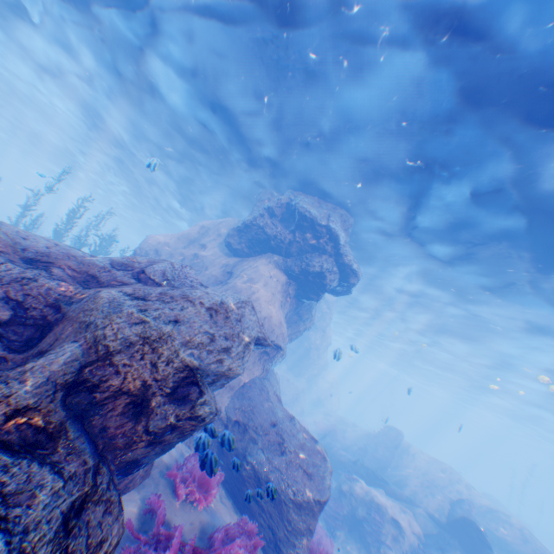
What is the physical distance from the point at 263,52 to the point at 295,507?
13258mm

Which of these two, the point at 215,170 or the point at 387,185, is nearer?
the point at 387,185

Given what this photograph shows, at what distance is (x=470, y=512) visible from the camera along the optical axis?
14.8 meters

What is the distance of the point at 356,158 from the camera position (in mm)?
11109

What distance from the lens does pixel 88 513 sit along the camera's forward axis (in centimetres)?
254

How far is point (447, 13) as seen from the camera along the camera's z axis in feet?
20.1

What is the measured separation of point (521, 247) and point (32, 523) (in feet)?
49.5

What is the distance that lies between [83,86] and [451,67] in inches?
736

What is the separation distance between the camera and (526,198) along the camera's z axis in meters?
9.19

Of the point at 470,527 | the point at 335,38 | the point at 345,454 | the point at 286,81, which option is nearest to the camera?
the point at 335,38

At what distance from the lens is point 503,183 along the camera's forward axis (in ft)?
29.9

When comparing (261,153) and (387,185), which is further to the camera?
(261,153)

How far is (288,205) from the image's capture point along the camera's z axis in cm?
1400

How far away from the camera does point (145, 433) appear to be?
3.65m

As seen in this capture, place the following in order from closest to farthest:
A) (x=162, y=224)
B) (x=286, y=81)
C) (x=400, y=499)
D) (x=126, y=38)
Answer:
(x=286, y=81), (x=126, y=38), (x=400, y=499), (x=162, y=224)

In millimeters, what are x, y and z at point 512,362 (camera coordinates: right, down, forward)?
(19160, 6926, 22500)

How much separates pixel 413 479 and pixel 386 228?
15143mm

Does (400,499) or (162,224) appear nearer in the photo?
(400,499)

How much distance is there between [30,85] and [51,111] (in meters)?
2.31

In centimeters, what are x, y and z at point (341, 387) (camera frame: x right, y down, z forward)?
(1448, 2478, 6219)

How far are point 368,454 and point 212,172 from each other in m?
22.6

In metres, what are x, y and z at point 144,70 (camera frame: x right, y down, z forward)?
(-5.90, -9.17, 12.30)

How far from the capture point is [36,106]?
21438 mm
